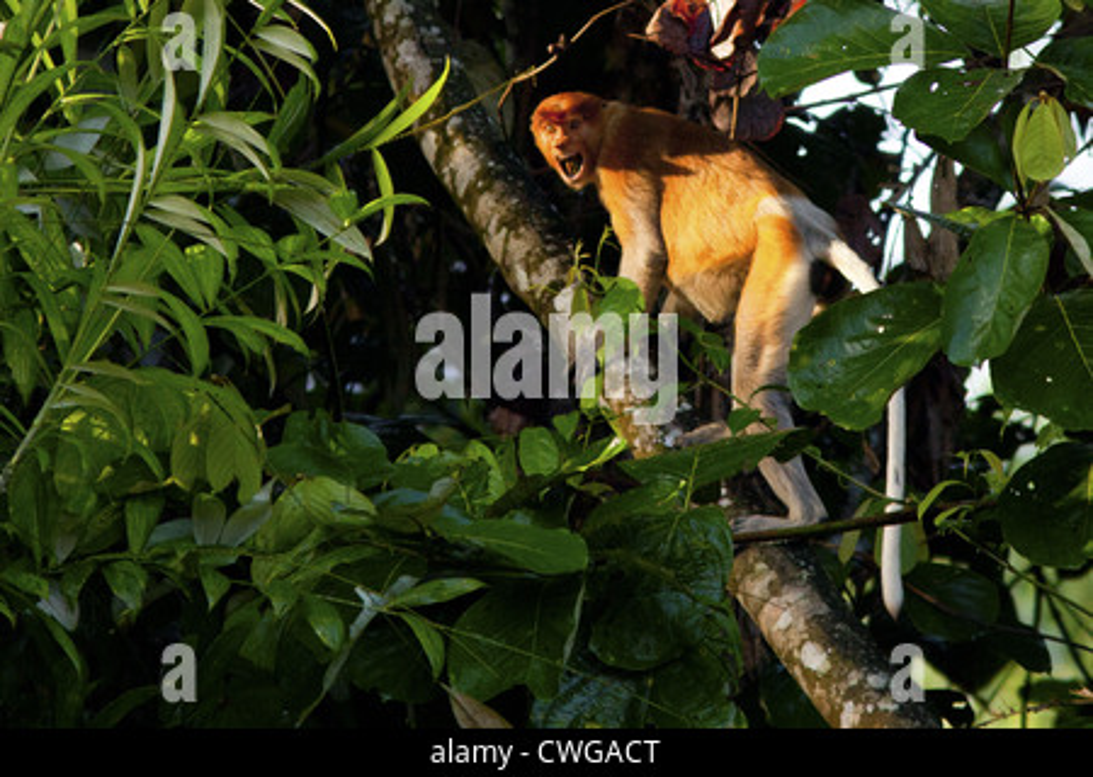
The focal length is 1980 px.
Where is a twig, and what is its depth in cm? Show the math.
Position in the image: (829, 528)
Opposite edges: (734, 540), (916, 515)
Apparent span = √((916 - 734)² + (540 - 515)²) = 184 px
Actual span ≈ 30.0 cm
Distance = focal length × actual span / apparent span = 1980 × 30.0 / 184 = 322.8 cm
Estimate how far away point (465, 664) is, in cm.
292.9
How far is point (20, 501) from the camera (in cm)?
286.5
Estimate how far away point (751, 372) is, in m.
4.591
